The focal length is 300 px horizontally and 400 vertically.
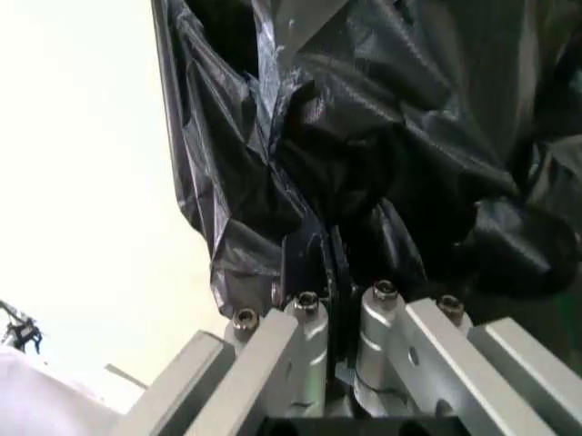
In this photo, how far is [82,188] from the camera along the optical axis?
1.065ft

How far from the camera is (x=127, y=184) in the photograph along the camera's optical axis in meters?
0.316

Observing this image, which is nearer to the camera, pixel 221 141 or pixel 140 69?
pixel 221 141

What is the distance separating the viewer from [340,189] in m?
0.127

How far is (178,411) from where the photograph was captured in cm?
6.2

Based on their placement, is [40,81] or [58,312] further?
[58,312]

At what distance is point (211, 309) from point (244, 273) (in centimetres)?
28.0

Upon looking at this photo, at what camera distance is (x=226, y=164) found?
0.542ft

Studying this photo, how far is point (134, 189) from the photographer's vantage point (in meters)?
0.319

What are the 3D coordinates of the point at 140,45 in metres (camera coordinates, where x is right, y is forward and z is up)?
(-0.121, 0.241, 0.106)

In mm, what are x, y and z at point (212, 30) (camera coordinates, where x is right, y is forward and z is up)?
(-45, 172, 82)

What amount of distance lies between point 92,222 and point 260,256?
0.288 meters

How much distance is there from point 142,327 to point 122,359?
4.23 inches

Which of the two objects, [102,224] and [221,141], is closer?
[221,141]

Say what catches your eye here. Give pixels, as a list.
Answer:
- garbage bag [364,117]

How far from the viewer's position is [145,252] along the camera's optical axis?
37.1 cm

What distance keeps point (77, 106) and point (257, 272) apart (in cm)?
23.4

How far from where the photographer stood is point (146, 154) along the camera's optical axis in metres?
0.295
